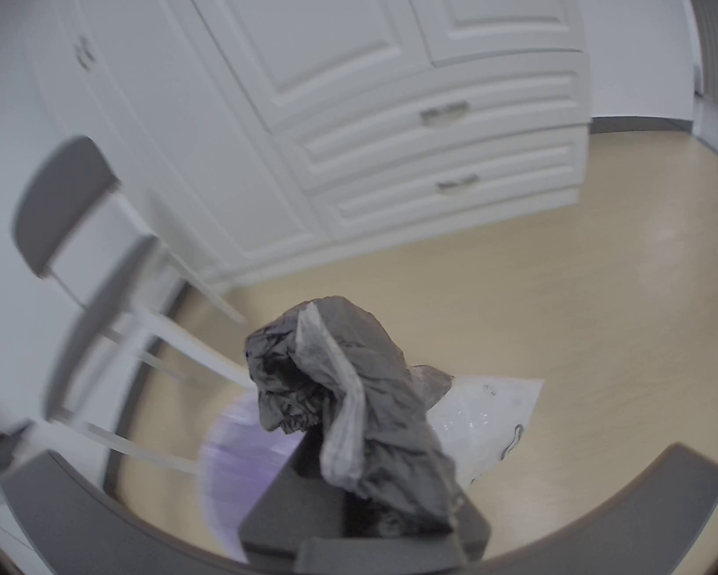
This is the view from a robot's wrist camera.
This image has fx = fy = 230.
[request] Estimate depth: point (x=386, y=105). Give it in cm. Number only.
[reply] 39.6
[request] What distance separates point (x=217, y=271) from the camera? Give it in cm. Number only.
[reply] 88.1
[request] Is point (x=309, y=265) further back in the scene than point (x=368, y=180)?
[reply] yes
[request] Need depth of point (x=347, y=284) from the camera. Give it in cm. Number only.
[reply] 69.6
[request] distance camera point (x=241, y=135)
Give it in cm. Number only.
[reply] 45.6
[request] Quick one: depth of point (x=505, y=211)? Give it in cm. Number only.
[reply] 57.9
